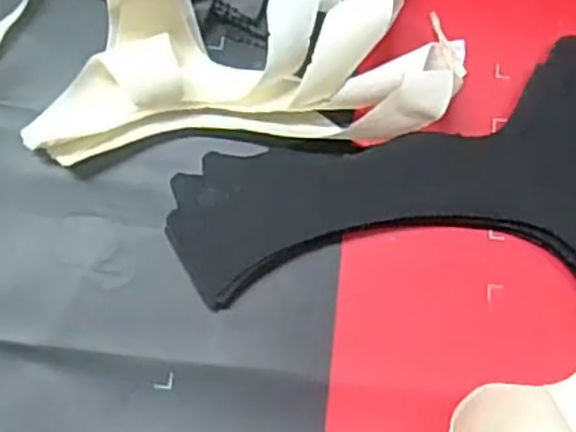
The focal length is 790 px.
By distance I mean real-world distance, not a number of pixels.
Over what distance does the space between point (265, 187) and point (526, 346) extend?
11.9cm

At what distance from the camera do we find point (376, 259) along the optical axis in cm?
31.5

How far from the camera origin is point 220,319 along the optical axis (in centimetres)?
31.0

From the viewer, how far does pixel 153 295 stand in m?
0.311

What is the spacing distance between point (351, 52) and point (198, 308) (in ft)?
0.383

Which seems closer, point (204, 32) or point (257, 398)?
point (257, 398)

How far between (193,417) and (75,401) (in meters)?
0.044

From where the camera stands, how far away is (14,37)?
1.123 feet

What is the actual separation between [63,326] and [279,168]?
0.103 metres

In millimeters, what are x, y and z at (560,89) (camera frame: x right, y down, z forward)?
(114, -53, 327)

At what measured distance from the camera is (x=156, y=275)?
0.312m

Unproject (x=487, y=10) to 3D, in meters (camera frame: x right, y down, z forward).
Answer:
(0.088, -0.091, 0.343)

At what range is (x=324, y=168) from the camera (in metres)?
0.313

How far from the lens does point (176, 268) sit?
311mm

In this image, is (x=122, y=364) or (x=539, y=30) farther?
(x=539, y=30)

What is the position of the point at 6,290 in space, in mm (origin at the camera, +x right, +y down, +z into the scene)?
(-111, 29, 316)

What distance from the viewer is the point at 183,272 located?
0.311 metres

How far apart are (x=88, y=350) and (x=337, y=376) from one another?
9.6 cm

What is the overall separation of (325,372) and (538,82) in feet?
0.489

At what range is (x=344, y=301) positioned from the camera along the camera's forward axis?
0.312m
